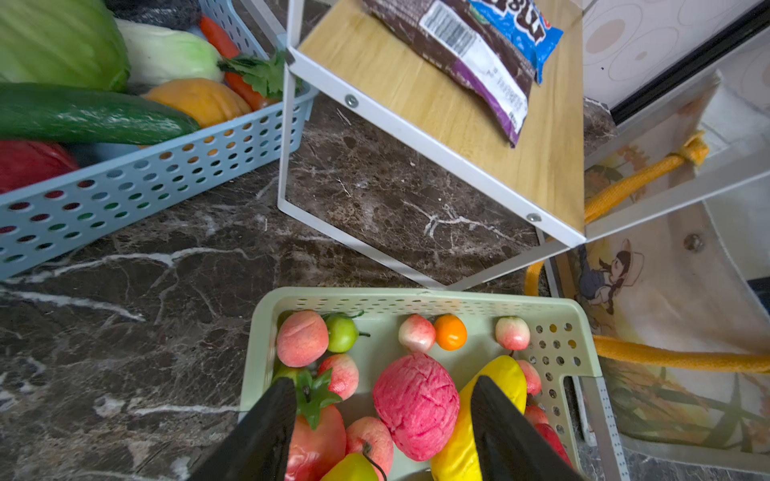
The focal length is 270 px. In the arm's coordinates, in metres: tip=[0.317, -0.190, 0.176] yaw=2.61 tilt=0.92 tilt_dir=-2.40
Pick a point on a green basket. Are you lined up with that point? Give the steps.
Green basket: at (416, 298)
Going straight down, the gripper lands at: (320, 379)
Gap right in the image ≈ 0.064 m
Gap up in the image ≈ 0.054 m
Image right, in the arm's axes = (cos(yaw), sin(yaw)) = (cos(2.61), sin(2.61)) = (-0.862, 0.507)
Image up, in the arm's axes = (-sin(yaw), cos(yaw)) = (-0.507, -0.862)
Move = gap right * image right + gap up * image up = 0.064 * (-0.862, 0.507) + 0.054 * (-0.507, -0.862) = (-0.083, -0.014) m
New position = tip + move = (0.317, -0.190) + (-0.083, -0.014) = (0.234, -0.204) m
Distance to move = sqrt((-0.083)^2 + (-0.014)^2) = 0.084 m
Lined up (within 0.02 m)? 0.084 >= 0.02, so no
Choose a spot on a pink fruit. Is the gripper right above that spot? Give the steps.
Pink fruit: at (416, 404)
Going straight down, the gripper lands at: (320, 379)
Gap right in the image ≈ 0.065 m
Gap up in the image ≈ -0.015 m
Image right, in the arm's axes = (cos(yaw), sin(yaw)) = (cos(2.61), sin(2.61)) = (-0.862, 0.507)
Image up, in the arm's axes = (-sin(yaw), cos(yaw)) = (-0.507, -0.862)
Move = gap right * image right + gap up * image up = 0.065 * (-0.862, 0.507) + (-0.015) * (-0.507, -0.862) = (-0.048, 0.046) m
New position = tip + move = (0.317, -0.190) + (-0.048, 0.046) = (0.269, -0.144) m
Distance to move = sqrt((-0.048)^2 + 0.046^2) = 0.066 m
Lined up (within 0.02 m)? 0.066 >= 0.02, so no
